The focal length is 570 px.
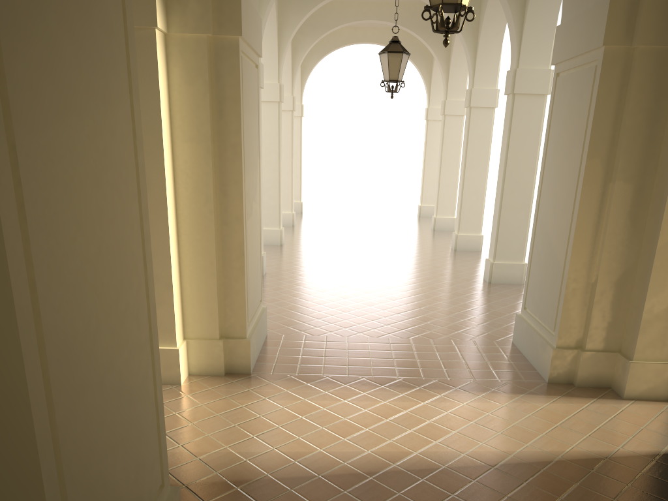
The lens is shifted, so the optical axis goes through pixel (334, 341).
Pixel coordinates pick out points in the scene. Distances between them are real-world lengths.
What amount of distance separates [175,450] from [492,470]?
2.75 metres

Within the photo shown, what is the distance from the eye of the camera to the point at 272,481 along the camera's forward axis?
182 inches

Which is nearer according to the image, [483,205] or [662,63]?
[662,63]

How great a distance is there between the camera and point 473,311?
9601mm

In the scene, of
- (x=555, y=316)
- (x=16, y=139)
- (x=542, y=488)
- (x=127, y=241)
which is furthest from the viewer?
(x=555, y=316)

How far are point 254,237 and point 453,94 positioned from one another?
43.3 ft

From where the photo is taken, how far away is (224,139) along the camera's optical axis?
596cm

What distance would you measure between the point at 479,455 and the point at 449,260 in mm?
9405

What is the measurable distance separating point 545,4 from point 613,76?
5.35m

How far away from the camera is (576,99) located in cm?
627

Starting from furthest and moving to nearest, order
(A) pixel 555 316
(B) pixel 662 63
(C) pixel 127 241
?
(A) pixel 555 316
(B) pixel 662 63
(C) pixel 127 241

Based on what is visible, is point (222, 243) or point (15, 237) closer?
point (15, 237)

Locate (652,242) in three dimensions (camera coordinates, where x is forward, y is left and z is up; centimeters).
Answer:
(593, -331, 103)

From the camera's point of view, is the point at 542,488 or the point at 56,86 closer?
the point at 56,86

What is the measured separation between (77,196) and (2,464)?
3.51 feet

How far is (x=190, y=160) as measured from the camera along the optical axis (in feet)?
19.5

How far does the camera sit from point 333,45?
20.7 m

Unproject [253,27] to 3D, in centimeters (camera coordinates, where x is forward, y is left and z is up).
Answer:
(627, 88, 344)

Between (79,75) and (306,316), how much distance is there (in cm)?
685

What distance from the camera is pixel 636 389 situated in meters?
6.31

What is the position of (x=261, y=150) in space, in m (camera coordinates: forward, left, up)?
(11.19, 1.42, 3.75)

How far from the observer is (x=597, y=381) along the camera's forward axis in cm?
662

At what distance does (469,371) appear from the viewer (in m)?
7.01
